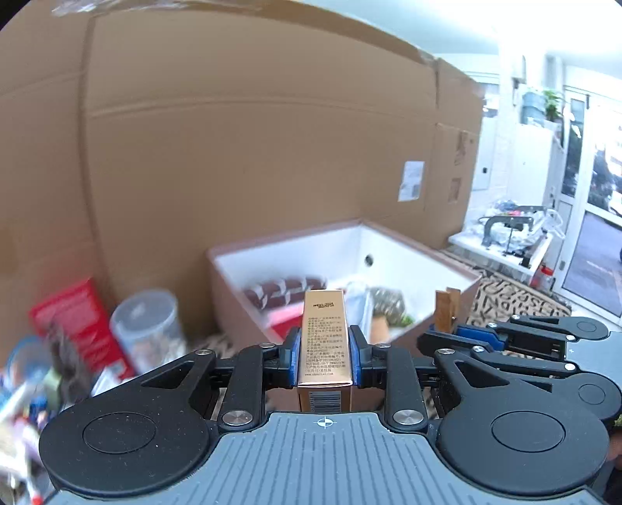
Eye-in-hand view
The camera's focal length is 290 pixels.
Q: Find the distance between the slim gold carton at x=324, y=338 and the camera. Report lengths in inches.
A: about 5.1 in
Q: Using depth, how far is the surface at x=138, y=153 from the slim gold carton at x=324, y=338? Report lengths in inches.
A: about 12.2 in
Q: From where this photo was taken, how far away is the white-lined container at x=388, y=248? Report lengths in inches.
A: about 20.0 in
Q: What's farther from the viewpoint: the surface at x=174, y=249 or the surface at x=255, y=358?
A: the surface at x=174, y=249
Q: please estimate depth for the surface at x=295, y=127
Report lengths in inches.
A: about 15.3 in
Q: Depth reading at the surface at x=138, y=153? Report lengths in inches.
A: about 10.8 in
